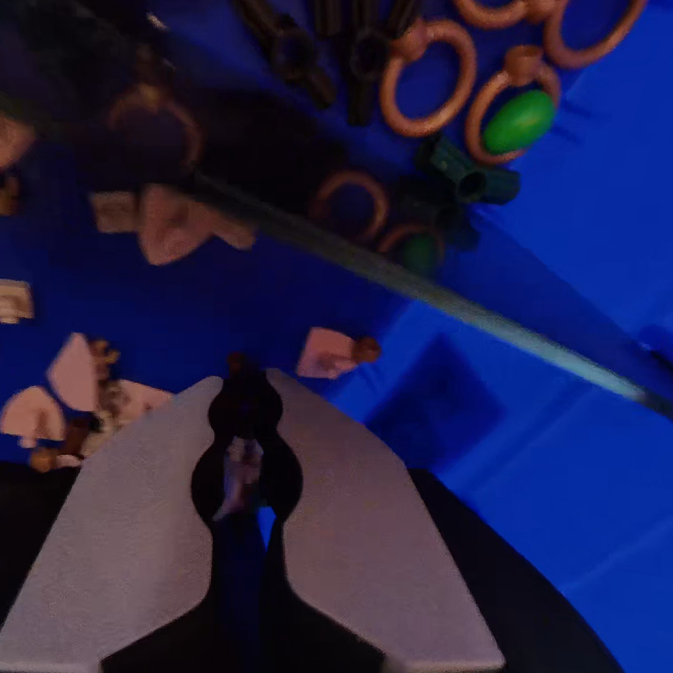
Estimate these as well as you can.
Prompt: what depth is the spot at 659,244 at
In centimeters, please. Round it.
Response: Around 10cm.

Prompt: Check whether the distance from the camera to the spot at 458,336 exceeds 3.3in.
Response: Yes.

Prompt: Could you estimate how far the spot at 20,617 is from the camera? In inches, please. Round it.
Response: I'd say 2in.

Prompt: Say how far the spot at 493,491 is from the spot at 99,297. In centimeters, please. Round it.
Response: I get 10cm.

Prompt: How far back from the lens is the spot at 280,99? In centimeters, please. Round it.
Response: About 11cm from the camera.

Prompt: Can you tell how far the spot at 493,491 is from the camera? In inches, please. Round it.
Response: I'd say 4in.

